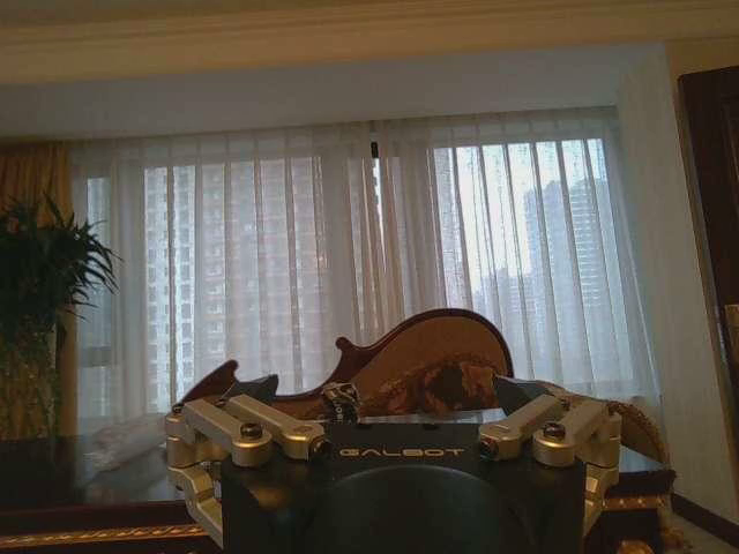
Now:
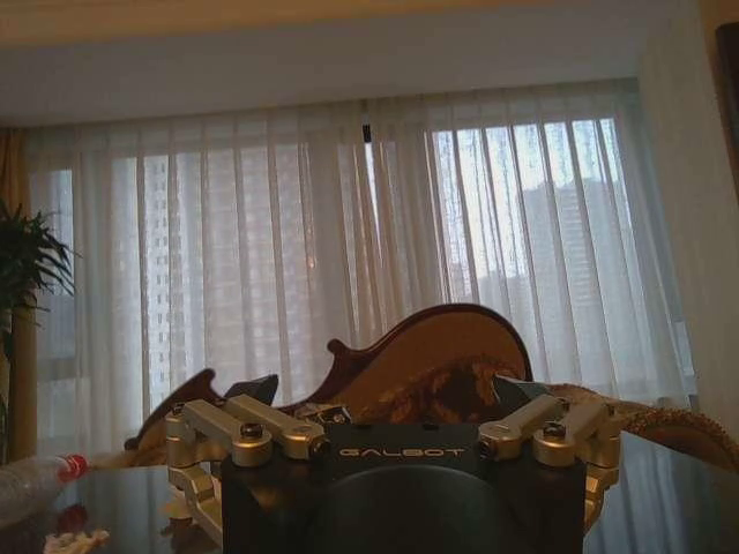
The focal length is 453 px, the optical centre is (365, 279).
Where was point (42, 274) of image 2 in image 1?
[87, 274]
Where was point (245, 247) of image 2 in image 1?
[263, 251]
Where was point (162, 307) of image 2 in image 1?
[187, 303]
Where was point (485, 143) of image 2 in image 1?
[482, 161]
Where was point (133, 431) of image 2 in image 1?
[160, 412]
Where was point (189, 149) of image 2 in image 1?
[214, 161]
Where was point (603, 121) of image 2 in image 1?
[590, 143]
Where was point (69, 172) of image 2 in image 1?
[107, 180]
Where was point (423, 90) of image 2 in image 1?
[426, 114]
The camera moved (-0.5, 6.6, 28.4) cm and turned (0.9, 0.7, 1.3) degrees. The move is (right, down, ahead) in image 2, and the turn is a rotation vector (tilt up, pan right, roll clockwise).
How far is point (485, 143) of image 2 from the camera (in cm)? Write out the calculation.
Same point in image 1: (482, 161)
Lens distortion: small
Corrected for the turn = (482, 161) rotated by (-0.9, -0.7, -1.3) degrees = (473, 166)
Parallax in y = 166 − 143 = 23 px
Pixels from centre = 166 − 279 = -113 px
Depth = (focal length × move down − pixels from centre × move ahead) / parallax = (453 × 6.6 − (-113) × 28.4) / 23 = (2989.8 − (-3209.2)) / 23 = 6199 / 23 = 269.5 cm
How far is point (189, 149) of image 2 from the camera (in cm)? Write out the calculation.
Same point in image 1: (214, 161)
Lens distortion: small
Corrected for the turn = (214, 161) rotated by (-0.9, -0.7, -1.3) degrees = (206, 172)
Parallax in y = 172 − 149 = 23 px
Pixels from centre = 172 − 279 = -107 px
Depth = (focal length × move down − pixels from centre × move ahead) / parallax = (453 × 6.6 − (-107) × 28.4) / 23 = (2989.8 − (-3038.8)) / 23 = 6028.6 / 23 = 262.1 cm
